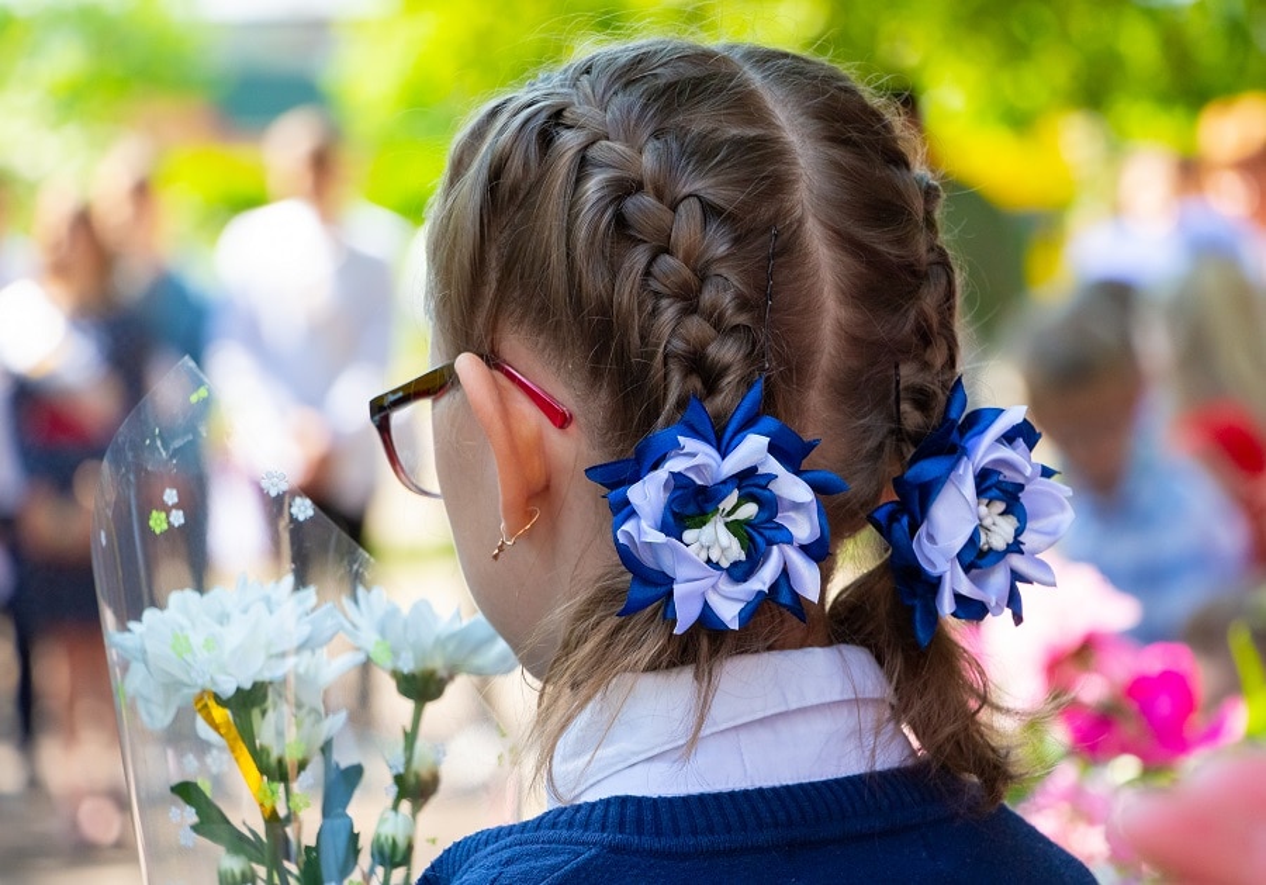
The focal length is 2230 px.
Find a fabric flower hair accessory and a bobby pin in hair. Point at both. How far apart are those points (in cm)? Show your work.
Fabric flower hair accessory: at (971, 517), depth ≈ 75.1 cm
Bobby pin in hair: at (770, 294), depth ≈ 73.5 cm
Offset across the image ≈ 10.1 cm
Depth offset = 75.1 - 73.5 = 1.6 cm
Straight-line distance = √(offset across the image² + depth offset²) = √(10.1² + 1.6²) = 10.2 cm
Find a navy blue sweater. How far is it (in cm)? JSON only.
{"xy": [768, 842], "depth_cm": 71.1}
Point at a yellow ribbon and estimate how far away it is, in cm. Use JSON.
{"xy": [235, 749], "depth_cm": 76.0}
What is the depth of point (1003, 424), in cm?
75.7
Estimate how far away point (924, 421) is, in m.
0.778
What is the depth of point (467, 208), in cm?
77.6
